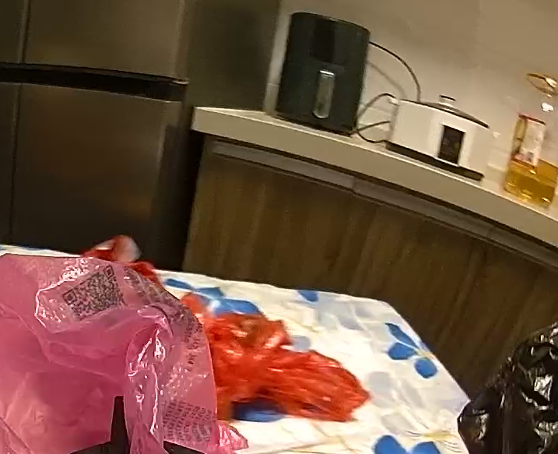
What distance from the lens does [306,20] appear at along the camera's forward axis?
1169mm

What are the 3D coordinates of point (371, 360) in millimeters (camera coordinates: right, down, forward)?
(97, 128, 456)

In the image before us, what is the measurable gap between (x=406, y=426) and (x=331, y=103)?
930 millimetres

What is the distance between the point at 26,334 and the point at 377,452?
0.266m

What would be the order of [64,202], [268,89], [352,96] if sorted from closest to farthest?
[64,202], [352,96], [268,89]

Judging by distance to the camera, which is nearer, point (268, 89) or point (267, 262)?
point (267, 262)

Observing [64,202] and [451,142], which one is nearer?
[64,202]

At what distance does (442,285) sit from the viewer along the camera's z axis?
91.9 cm

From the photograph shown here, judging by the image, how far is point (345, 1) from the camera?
4.444 feet

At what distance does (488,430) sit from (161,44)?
821 mm

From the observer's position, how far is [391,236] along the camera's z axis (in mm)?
924

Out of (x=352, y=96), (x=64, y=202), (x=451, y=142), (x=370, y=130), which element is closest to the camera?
(x=64, y=202)

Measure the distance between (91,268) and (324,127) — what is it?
1115 mm

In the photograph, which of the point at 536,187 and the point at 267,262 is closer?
the point at 267,262

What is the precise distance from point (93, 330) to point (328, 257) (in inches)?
34.40

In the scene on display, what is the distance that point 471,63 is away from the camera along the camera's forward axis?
1315 mm

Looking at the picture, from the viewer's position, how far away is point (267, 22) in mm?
1300

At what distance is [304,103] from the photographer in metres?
1.172

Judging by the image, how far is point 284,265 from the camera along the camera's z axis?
987 mm

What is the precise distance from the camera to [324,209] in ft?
3.102

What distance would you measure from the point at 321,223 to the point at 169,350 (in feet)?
2.792

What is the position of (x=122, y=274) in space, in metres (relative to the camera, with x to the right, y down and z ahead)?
(-0.041, 0.012, 0.119)

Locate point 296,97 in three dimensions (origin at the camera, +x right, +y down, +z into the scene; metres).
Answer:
(0.058, -0.327, 1.186)
